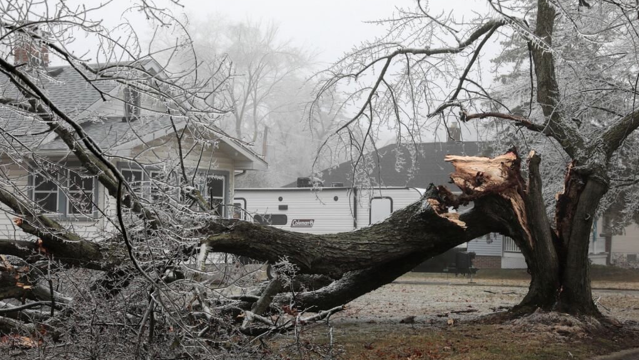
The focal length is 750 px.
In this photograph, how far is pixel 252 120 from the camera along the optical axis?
54079mm

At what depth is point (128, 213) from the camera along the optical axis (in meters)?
7.48

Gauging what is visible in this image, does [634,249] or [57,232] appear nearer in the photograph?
[57,232]

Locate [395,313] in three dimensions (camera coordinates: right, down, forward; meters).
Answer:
(1.32, 2.31, 13.09)

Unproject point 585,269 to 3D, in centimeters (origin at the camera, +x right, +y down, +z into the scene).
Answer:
(385, 129, 1089)

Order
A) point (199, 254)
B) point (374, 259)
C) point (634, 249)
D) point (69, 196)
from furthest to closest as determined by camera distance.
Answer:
1. point (634, 249)
2. point (374, 259)
3. point (199, 254)
4. point (69, 196)

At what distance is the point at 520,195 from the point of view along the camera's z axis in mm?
10780

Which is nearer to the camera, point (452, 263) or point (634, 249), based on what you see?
point (452, 263)

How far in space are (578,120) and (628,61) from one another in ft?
3.97

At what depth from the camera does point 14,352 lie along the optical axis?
24.0 feet

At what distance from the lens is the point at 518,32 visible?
10980mm

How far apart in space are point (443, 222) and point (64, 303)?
4.99 m

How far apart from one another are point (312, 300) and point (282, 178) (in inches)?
2057

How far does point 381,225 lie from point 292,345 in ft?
10.9

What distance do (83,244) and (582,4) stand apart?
24.2 ft

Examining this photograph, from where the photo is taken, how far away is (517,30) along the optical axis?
9.60 meters

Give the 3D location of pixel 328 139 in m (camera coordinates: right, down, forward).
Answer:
(0.15, -0.69, 12.74)

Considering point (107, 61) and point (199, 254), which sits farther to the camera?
point (199, 254)

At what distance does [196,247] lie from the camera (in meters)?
6.91

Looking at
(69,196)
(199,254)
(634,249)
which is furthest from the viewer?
(634,249)

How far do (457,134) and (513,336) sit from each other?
20.5 meters

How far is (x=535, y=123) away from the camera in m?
11.9

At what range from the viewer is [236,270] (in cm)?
824
